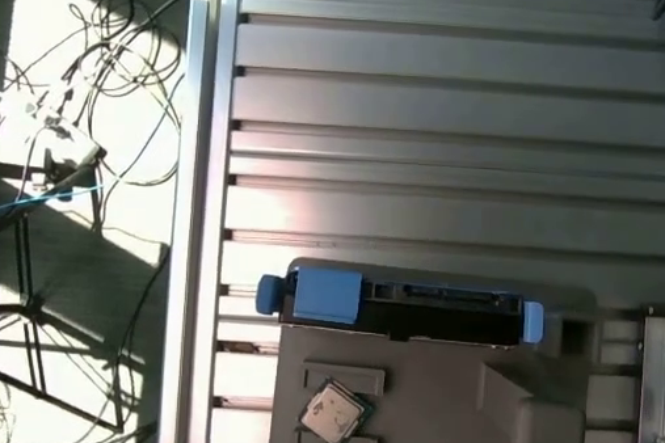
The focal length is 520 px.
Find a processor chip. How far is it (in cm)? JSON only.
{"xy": [335, 413], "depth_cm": 34.9}
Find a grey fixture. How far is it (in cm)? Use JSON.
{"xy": [424, 391], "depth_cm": 36.2}
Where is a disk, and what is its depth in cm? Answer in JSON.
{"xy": [424, 315], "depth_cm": 21.6}
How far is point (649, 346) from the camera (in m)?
0.36
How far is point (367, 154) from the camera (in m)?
0.38
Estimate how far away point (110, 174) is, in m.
1.21
